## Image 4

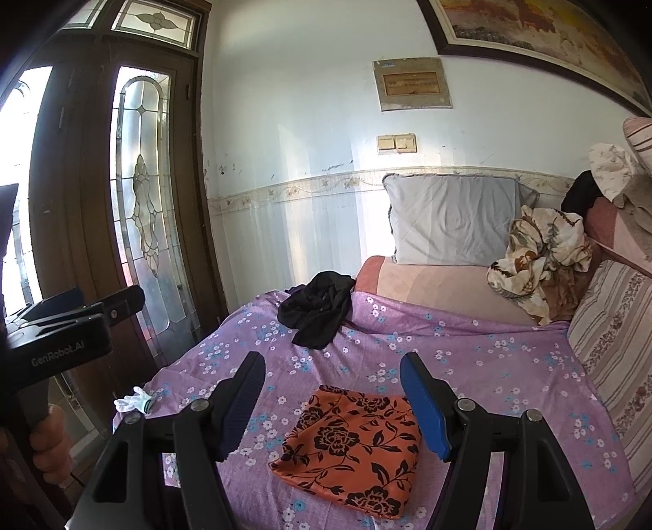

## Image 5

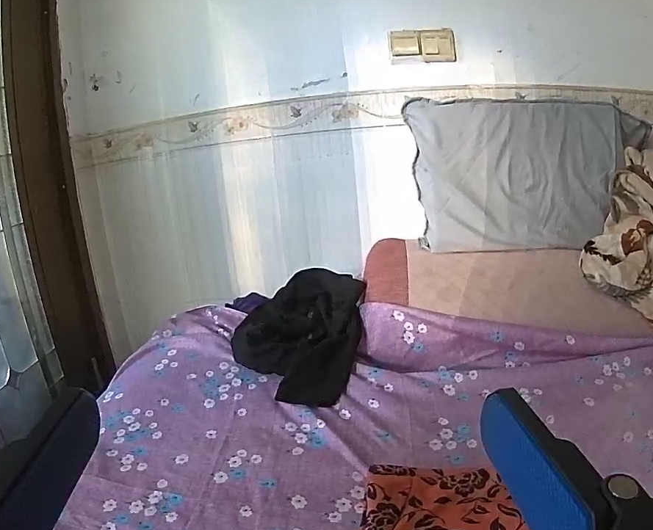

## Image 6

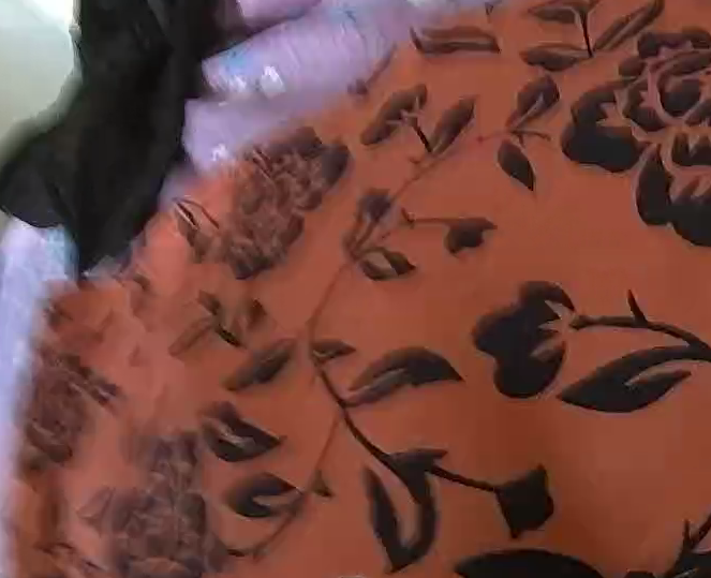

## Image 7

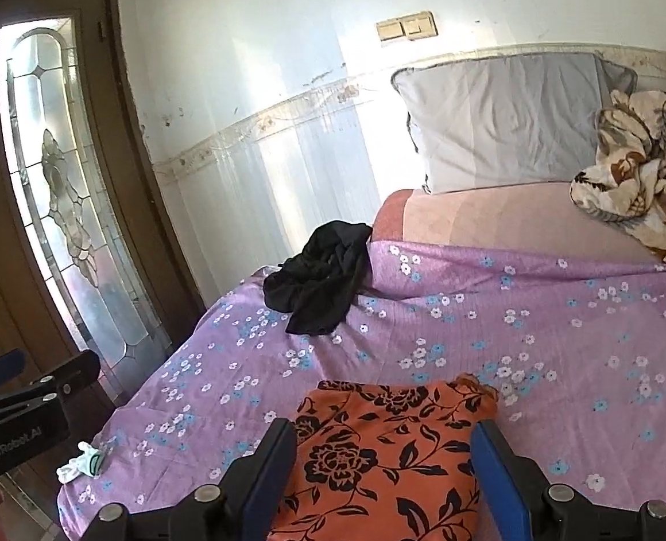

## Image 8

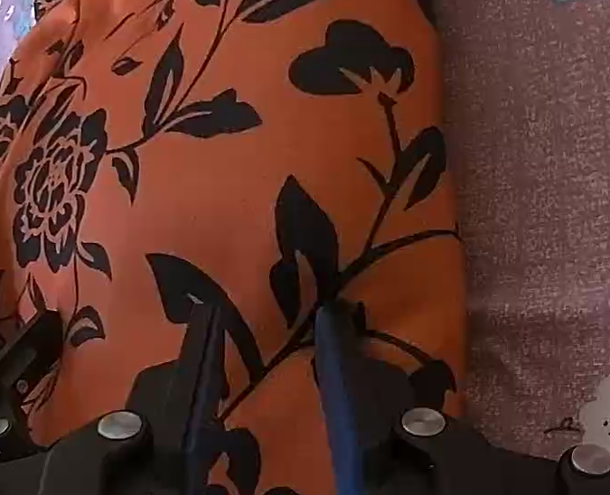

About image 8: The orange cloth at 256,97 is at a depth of fourteen centimetres.
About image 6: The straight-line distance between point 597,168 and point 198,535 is sixteen centimetres.
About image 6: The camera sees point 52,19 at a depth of eighty-six centimetres.
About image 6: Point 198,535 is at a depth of twenty centimetres.
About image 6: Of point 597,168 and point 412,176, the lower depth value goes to point 597,168.
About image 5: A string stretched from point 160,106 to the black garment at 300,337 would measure seventy-nine centimetres.
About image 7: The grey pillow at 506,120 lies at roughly seventy-seven centimetres from the camera.
